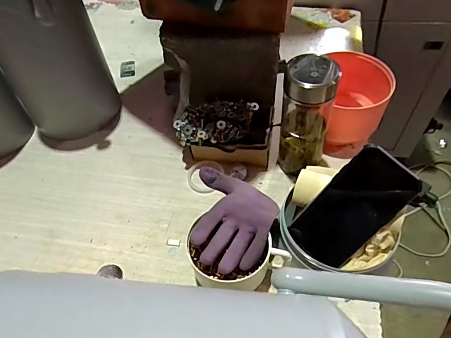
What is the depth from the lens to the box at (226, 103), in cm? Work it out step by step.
Edges: (218, 29), (219, 162)
Physical size across the view ≈ 22.1 cm
Apparent size = sqrt((219 - 218)^2 + (162 - 29)^2) = 133 px
Focal length ≈ 350 px
Depth = focal length * physical size / apparent size = 350 * 22.1 / 133 = 58.2 cm
